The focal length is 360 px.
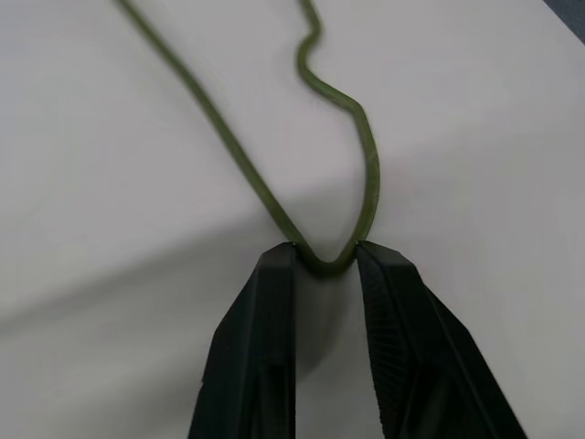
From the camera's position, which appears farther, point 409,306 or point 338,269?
point 338,269

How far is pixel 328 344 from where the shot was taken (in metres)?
0.09

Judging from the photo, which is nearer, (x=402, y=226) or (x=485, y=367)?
(x=485, y=367)

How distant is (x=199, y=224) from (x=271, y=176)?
0.079 feet

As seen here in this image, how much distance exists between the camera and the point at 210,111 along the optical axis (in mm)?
105

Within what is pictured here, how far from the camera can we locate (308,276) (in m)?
0.10

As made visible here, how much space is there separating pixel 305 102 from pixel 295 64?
0.57 inches

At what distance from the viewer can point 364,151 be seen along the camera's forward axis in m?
0.11

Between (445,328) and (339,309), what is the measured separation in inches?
1.38

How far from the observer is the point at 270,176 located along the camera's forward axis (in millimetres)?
103

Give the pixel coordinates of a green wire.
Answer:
(275,196)

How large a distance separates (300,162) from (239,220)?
25 millimetres

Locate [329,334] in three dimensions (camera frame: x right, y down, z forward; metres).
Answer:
(0.010, 0.030, 0.094)

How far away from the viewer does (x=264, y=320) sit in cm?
6.5

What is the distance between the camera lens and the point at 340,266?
0.10 metres

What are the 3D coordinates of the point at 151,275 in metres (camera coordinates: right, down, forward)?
(-0.036, 0.015, 0.093)

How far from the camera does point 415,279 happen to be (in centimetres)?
7.3

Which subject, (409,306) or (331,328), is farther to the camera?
(331,328)
